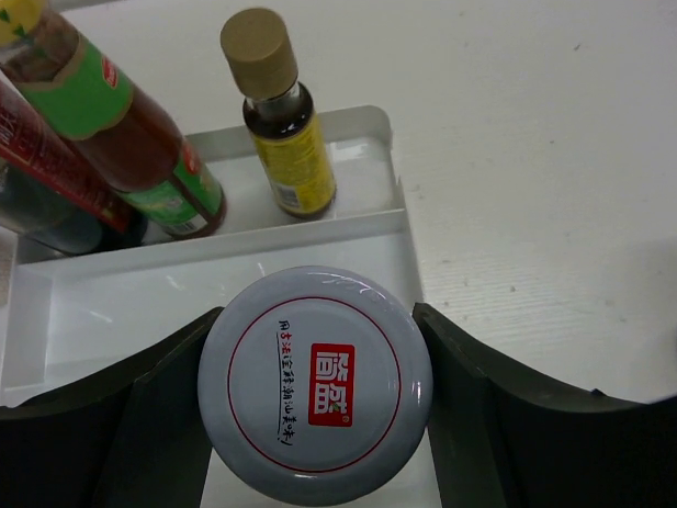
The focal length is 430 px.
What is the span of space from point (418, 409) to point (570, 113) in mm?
307

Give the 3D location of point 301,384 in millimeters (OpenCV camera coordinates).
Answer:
(-9, 31, 101)

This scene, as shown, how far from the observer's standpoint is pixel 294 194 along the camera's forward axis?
10.74 inches

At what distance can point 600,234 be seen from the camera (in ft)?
0.963

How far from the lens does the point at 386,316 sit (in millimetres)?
107

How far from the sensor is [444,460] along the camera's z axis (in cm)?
10.7

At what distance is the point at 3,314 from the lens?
31.2 centimetres

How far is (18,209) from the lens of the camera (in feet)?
0.735

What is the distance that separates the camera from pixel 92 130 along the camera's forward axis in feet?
0.632

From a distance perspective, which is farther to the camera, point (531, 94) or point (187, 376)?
point (531, 94)

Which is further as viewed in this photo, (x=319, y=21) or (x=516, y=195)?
(x=319, y=21)

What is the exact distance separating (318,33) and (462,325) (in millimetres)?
270

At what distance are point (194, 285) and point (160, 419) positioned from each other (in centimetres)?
22.7

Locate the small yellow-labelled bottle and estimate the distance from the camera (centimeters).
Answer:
[283,119], 21.1 centimeters

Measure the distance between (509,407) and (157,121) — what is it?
0.704 feet

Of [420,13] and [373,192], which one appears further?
[420,13]

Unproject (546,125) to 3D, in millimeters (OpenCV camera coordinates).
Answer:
(156, -96, 323)

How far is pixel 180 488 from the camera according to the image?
0.319ft
